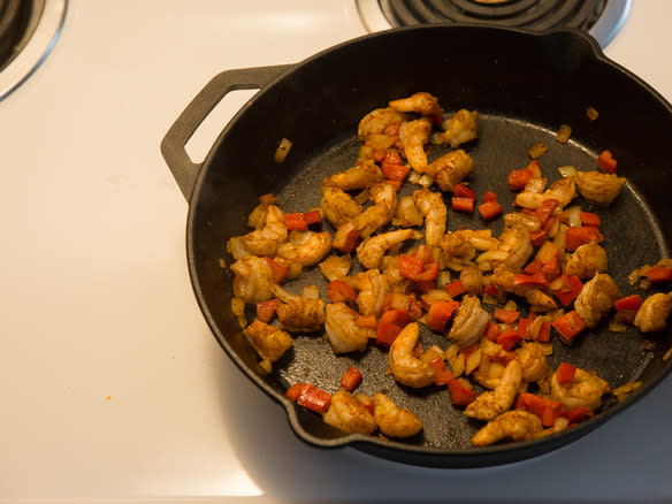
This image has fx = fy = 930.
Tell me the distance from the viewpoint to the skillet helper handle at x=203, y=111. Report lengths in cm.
56.7 cm, roughly.

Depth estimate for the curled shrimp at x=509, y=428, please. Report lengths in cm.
I'd say 52.0 cm.

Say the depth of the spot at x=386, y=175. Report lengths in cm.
Roughly 64.1 cm.

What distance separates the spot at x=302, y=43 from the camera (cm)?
Around 66.9 cm.

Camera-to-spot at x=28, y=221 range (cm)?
The spot at x=28, y=221 sits about 61.4 cm away.

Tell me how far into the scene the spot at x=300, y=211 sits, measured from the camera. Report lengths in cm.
63.7 cm or so.

